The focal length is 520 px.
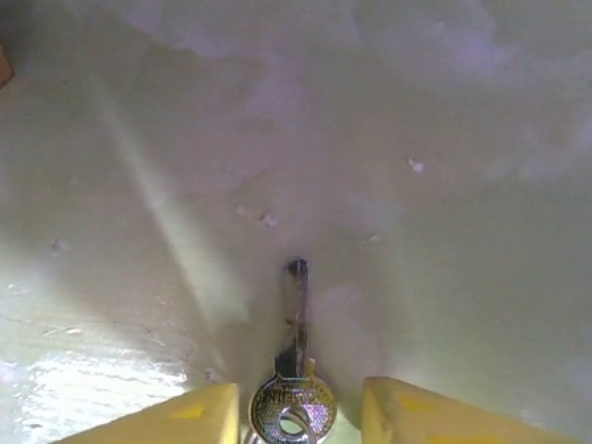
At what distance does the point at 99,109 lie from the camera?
0.10 metres

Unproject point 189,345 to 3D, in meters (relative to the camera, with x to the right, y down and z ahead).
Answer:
(-0.020, 0.024, 0.099)

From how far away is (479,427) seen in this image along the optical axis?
7.3 centimetres

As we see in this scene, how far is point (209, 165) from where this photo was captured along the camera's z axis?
97 millimetres

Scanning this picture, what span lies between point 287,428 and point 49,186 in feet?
0.22

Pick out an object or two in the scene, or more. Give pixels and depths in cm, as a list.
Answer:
- key (292, 331): 9.6 cm

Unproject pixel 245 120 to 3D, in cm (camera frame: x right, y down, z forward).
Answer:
(-1.0, -1.9, 9.6)

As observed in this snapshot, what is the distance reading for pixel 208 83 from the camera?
9.7 centimetres

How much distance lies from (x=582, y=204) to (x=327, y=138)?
1.81 inches

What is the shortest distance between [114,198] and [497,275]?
0.240ft

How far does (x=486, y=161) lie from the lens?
0.298ft

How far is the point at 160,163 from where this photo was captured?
0.323 ft

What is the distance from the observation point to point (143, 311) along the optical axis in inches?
3.95

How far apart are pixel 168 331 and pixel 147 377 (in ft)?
0.03

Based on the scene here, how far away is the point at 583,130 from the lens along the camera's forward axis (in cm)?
8.8
